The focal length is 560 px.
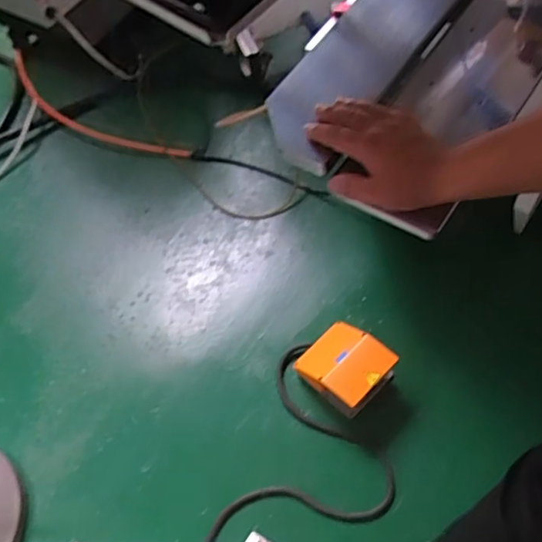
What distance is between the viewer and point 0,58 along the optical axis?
2.367m

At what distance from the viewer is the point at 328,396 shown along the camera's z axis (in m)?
1.439

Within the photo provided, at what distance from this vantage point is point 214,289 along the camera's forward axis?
1694mm

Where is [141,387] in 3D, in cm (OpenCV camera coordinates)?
(-34.2, 32.1, 152.9)

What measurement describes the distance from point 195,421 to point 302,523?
37.8 cm

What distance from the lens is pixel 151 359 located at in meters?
1.577

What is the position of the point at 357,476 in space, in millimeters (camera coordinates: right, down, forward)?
(222, 529, 1358)

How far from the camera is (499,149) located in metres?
0.508

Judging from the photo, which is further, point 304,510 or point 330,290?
point 330,290

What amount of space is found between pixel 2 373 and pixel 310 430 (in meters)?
0.884

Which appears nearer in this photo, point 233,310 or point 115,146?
point 233,310

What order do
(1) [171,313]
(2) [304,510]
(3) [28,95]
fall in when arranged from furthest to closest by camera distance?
(3) [28,95] > (1) [171,313] > (2) [304,510]

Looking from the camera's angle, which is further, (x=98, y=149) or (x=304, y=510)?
(x=98, y=149)

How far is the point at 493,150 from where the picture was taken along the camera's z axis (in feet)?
1.681

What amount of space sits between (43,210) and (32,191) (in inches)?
3.40

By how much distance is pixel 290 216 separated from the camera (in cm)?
180.8

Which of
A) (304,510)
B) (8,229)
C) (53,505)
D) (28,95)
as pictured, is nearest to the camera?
(304,510)

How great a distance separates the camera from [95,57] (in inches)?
85.66

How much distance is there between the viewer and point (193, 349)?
61.98 inches

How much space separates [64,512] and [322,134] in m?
1.263

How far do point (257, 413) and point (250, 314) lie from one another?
32.0cm

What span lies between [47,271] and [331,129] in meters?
1.429

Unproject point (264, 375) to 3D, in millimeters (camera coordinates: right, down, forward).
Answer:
(-15, 288, 1496)
